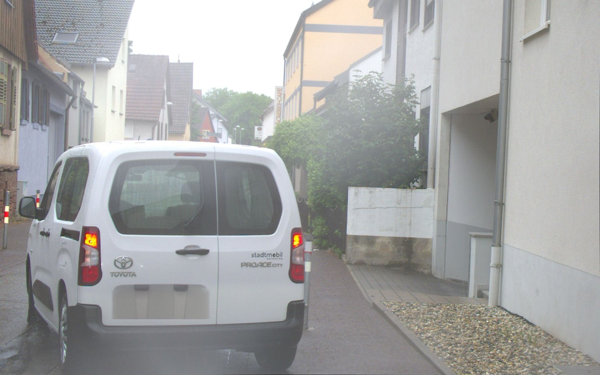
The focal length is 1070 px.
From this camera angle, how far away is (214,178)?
24.7ft

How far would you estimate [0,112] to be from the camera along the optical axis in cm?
2315

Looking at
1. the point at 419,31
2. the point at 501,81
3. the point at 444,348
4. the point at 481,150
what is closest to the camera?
the point at 444,348

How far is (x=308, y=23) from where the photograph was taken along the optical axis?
5659 centimetres

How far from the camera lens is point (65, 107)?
38.8 m

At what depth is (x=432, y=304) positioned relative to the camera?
13.4 meters

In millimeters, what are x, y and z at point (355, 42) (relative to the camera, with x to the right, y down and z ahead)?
(2853, -6971, 53156)

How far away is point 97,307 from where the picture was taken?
7346mm

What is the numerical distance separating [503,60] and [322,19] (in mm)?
39919

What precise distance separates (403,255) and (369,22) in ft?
117

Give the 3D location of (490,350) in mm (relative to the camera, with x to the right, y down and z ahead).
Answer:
(1725, 1486, 9602)

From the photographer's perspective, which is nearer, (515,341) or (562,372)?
(562,372)

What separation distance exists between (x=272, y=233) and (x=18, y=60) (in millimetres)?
19011

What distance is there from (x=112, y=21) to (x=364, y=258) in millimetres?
40055

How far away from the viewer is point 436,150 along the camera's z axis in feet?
61.2

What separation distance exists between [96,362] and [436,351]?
11.2 ft

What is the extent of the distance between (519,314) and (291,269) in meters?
5.18

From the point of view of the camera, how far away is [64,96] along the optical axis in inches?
1497

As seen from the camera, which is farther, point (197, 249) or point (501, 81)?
point (501, 81)

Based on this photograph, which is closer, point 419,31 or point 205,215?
point 205,215

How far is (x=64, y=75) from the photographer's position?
34600 mm

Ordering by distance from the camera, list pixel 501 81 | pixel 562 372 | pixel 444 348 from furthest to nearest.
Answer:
pixel 501 81 > pixel 444 348 > pixel 562 372

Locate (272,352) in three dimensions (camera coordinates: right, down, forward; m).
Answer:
(-0.18, 1.18, 7.56)
